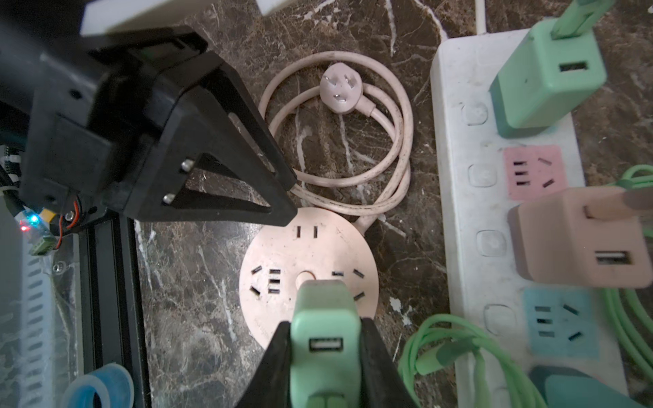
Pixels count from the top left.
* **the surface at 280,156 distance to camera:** 15.6 centimeters
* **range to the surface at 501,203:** 14.7 centimeters
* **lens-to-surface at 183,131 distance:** 9.0 centimeters
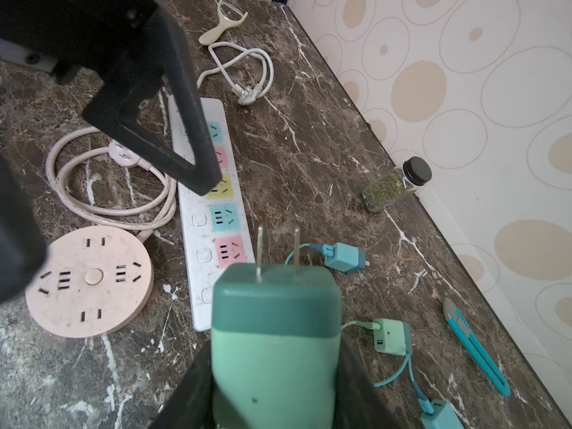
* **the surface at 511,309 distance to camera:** 48.8 centimeters
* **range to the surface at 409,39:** 47.3 centimeters
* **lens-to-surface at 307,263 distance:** 35.7 centimeters
